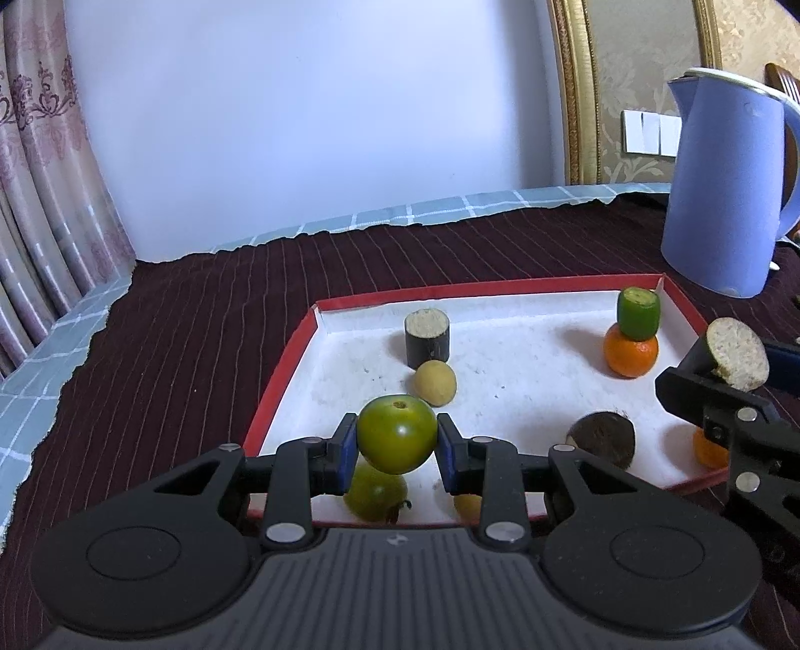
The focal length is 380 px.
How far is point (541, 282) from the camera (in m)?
0.283
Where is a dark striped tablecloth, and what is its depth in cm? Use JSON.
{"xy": [200, 320], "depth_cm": 39.6}
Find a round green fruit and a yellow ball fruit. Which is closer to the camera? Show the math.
Round green fruit: at (398, 434), depth ~ 12.6 cm
Yellow ball fruit: at (434, 383), depth ~ 23.6 cm
Compare the depths: 12.6 < 23.6
Closer to the camera: round green fruit
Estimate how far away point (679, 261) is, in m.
0.316
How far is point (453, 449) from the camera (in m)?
0.105
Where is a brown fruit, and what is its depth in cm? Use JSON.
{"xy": [603, 438], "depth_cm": 17.4}
